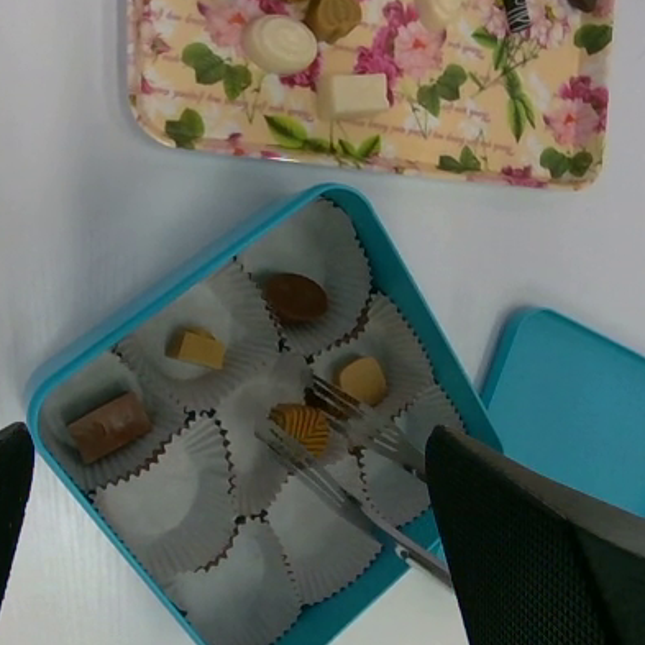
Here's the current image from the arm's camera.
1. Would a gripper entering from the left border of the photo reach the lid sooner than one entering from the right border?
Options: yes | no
no
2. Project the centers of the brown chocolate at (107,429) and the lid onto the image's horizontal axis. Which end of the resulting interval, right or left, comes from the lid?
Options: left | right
right
